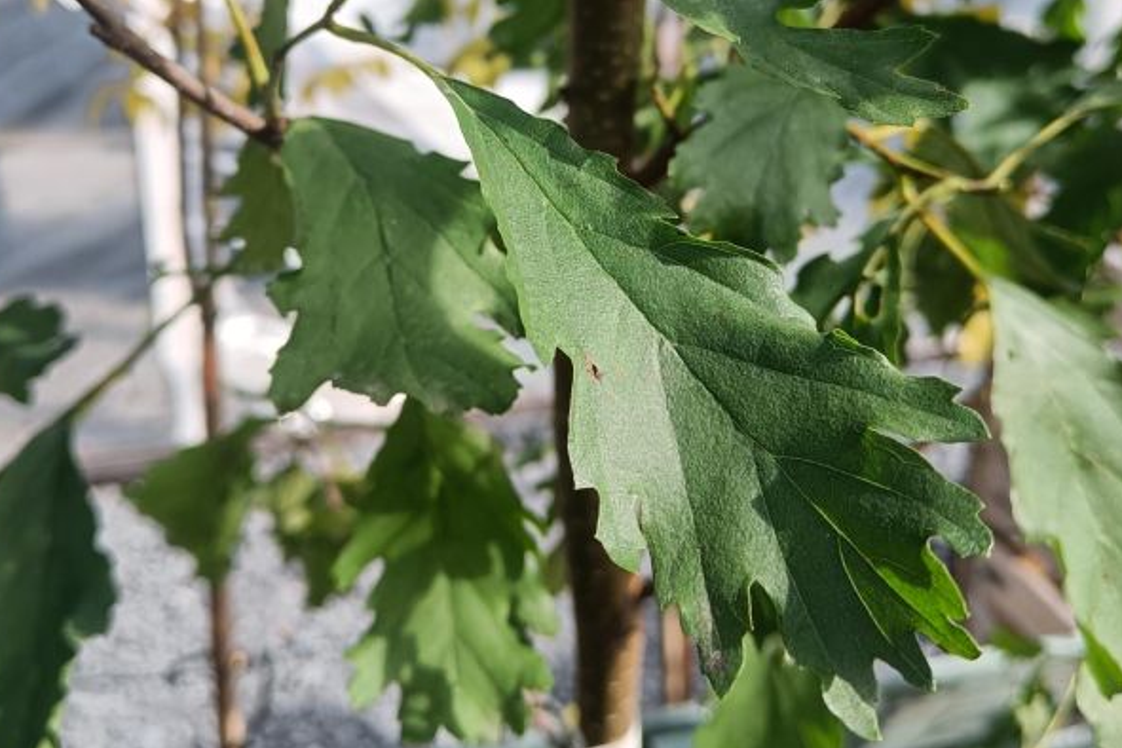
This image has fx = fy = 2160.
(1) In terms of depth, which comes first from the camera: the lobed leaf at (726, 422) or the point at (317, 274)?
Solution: lobed leaf at (726, 422)
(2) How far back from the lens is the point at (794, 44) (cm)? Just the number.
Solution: 31.1
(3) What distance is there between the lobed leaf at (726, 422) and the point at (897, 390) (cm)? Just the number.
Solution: 2.4
